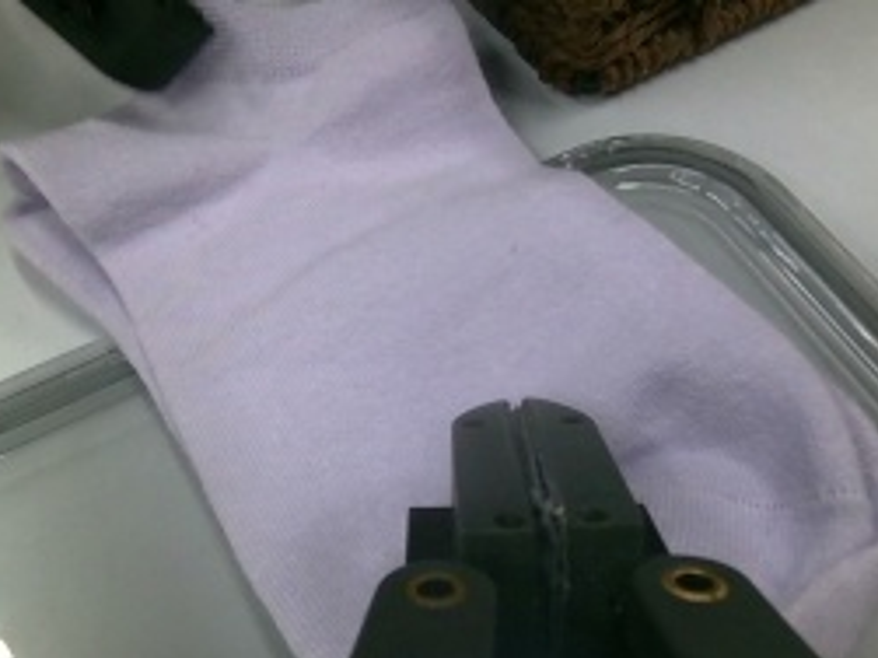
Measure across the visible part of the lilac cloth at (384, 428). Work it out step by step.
Real size ≈ 7.9 cm
Edge pixels: (228, 538), (660, 235)
Size in the image = √((660 - 228)² + (538 - 235)²) = 528 px
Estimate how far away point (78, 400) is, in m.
0.142
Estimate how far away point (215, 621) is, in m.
0.121
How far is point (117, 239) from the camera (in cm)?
14.3
